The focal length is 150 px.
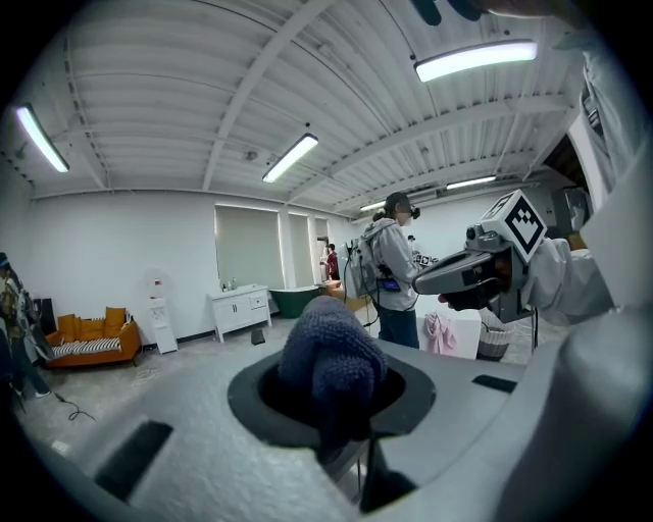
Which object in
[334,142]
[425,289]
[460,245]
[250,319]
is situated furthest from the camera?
[460,245]

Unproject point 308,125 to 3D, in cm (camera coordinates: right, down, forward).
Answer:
(-20.1, -168.4, 156.2)

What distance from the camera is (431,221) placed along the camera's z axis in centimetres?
395.1

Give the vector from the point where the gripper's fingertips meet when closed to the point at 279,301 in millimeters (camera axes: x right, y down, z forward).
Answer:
(-961, 815, 2975)

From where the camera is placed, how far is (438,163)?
241.4cm

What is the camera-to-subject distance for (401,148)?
206.9 centimetres

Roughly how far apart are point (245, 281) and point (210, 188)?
1.983 m

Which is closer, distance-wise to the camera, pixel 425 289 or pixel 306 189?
pixel 425 289

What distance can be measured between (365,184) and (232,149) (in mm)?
2877

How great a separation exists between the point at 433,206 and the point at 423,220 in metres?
0.507

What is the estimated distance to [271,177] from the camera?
85.96 inches

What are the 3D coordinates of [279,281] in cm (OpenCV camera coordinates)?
(-111.3, 53.9, 364.5)

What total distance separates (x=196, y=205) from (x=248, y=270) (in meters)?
1.681

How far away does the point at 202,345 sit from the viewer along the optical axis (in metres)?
1.924

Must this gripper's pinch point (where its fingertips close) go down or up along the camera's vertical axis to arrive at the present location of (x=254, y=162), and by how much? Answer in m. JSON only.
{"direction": "up", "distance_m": 1.649}

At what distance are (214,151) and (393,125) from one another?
93.69 inches

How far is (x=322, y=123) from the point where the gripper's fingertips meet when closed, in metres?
2.293

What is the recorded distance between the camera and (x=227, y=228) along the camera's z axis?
2.815 meters

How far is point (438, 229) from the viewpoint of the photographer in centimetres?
384.0

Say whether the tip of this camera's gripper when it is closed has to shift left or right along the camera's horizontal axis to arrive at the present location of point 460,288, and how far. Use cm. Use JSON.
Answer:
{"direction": "right", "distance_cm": 14.8}

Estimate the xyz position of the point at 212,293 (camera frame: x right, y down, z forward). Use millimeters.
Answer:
(-2084, 622, 2466)

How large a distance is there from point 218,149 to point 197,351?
2.867 m

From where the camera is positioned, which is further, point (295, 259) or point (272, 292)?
point (295, 259)

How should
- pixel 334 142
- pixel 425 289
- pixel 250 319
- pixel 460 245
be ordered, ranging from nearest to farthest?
pixel 425 289 → pixel 334 142 → pixel 250 319 → pixel 460 245

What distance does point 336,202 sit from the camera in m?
4.450

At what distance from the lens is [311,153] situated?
2170 millimetres
